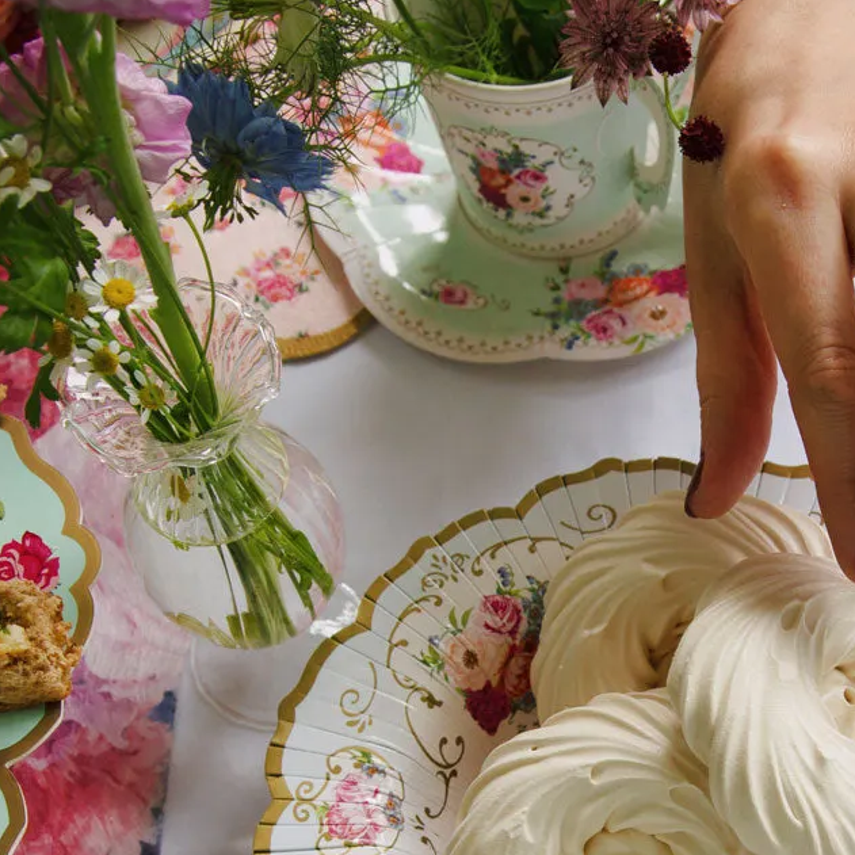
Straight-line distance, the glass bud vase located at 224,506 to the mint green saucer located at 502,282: 13.3 cm.
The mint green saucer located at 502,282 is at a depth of 56.0 cm.
